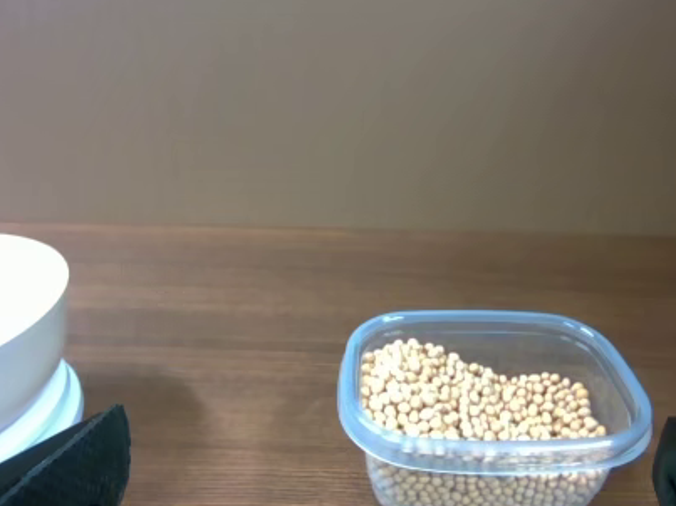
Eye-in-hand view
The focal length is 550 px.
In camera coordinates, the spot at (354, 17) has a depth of 21.3 in.
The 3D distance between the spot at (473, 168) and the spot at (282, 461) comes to 15.6 in.
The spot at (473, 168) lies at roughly 23.7 in from the camera.
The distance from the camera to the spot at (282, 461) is 13.1 in.
